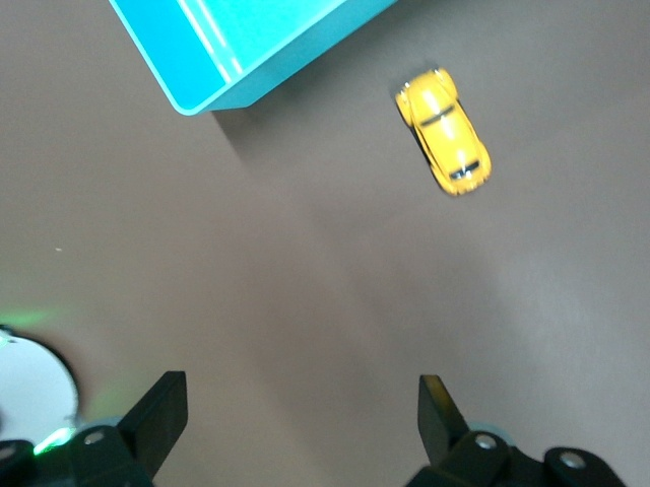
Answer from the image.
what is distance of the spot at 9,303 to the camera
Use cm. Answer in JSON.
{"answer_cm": 50.9}
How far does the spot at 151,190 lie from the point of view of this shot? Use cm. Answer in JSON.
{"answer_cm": 42.3}
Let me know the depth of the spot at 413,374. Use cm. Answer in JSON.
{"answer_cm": 42.2}
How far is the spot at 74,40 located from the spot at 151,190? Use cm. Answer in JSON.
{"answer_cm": 16.4}
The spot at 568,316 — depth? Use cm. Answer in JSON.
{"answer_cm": 37.3}
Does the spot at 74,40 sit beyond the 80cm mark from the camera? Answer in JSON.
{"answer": false}
